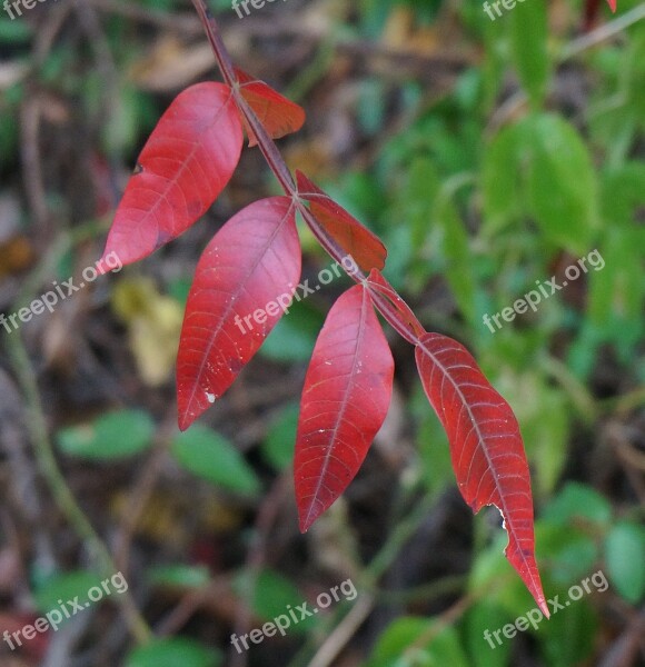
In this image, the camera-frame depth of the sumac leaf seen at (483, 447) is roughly 27 cm.
